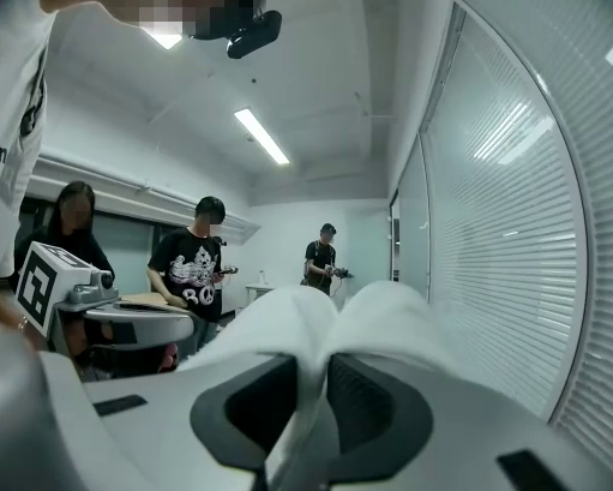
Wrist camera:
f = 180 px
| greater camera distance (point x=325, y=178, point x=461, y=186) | point x=325, y=178 |
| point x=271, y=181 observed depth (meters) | 3.85 |
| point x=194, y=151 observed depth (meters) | 2.64 |
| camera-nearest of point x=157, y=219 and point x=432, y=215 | point x=432, y=215 |
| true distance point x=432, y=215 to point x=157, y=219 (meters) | 3.24 |
